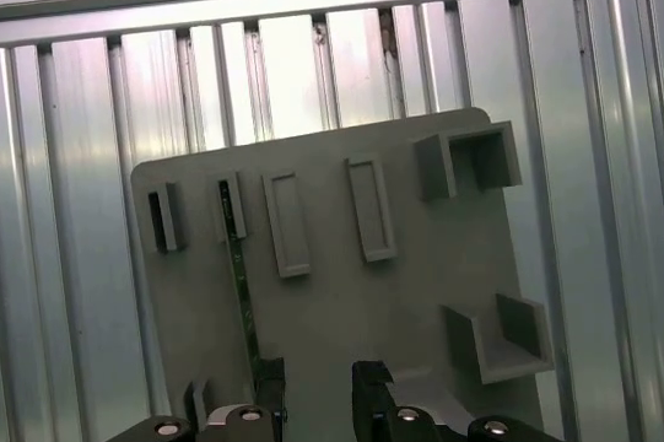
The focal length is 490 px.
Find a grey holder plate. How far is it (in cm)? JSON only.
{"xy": [359, 247], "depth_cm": 27.2}
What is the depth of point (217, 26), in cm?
28.3
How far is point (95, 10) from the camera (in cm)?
27.8
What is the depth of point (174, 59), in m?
0.280
